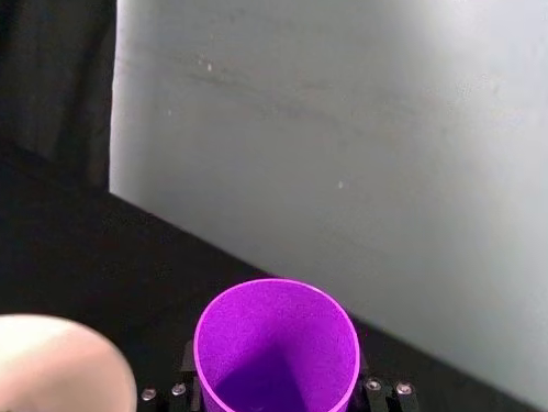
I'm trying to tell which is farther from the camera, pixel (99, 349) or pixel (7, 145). Pixel (7, 145).
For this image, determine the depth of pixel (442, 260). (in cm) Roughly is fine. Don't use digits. Seventy-one centimetres.
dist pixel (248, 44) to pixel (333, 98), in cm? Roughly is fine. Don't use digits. Nineteen centimetres.
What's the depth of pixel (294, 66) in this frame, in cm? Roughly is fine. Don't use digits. Seventy-five centimetres.
